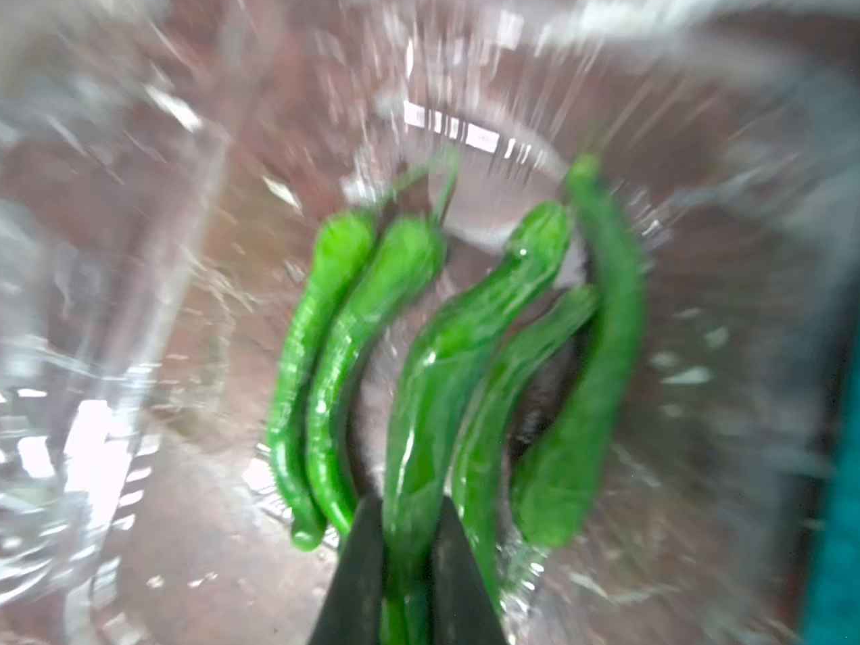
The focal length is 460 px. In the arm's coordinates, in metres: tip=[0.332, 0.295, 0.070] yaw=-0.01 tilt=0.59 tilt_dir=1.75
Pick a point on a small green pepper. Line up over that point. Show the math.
Small green pepper: at (475, 472)
Where the gripper would land: (405, 519)
Error right in the picture ≈ 0.016 m
Error up in the picture ≈ -0.001 m
Picture right, in the arm's axes = (cos(yaw), sin(yaw)) = (cos(-0.01), sin(-0.01)) = (1.000, -0.010)
Picture up, in the arm's axes = (-sin(yaw), cos(yaw)) = (0.010, 1.000)
Move = error right × picture right + error up × picture up = 0.016 × (1.000, -0.010) + (-0.001) × (0.010, 1.000) = (0.016, -0.001) m
New position = tip + move = (0.332, 0.295) + (0.016, -0.001) = (0.348, 0.294) m
Distance to move = √(0.016² + (-0.001)²) = 0.016 m
Lined up before moving (within 0.02 m)? 0.016 < 0.02, so yes
